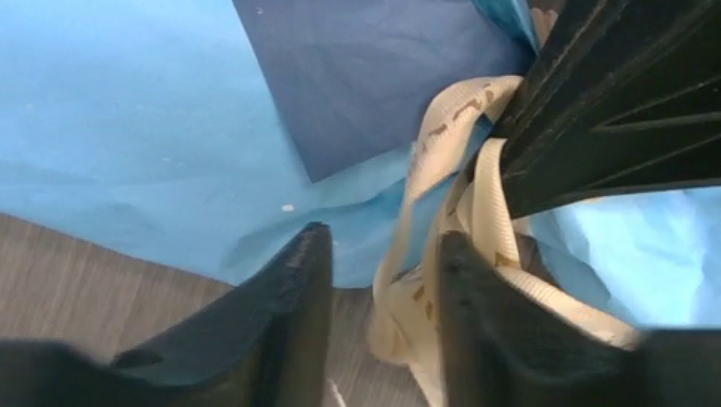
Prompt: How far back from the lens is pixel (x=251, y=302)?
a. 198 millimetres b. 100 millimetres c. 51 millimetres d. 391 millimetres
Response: b

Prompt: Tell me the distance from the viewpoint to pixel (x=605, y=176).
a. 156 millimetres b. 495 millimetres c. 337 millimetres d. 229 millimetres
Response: a

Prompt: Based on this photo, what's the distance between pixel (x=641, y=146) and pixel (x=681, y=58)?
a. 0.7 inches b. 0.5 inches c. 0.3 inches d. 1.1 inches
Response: d

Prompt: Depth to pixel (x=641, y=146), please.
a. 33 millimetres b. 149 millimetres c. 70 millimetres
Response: b

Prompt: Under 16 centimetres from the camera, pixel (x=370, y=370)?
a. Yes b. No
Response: b

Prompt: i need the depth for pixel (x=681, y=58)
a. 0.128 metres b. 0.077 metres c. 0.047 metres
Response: a

